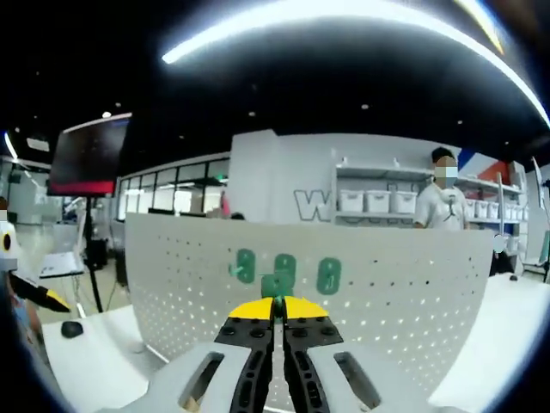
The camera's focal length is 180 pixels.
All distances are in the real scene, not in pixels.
- Pixel (304,58) and pixel (251,114): distance?
- Around 4.0 ft.
- How far is pixel (304,58) from me, looking through this camera?
- Around 4.6 ft.
- is pixel (244,283) closer than 1 ft to the camera
Return a boolean.
- True
- Pixel (263,144) — depth?
- Around 9.4 ft.
- Give the depth of pixel (333,191) relative to the camera.
- Around 6.6 ft.
- Tell me how far into the scene pixel (166,113) sits, measured from the camera.
- Around 7.5 ft.
- Where along the depth axis is pixel (251,114), counting from the camera?
- Around 7.8 ft.
- Camera distance of pixel (367,220)?
- Around 7.5 ft.
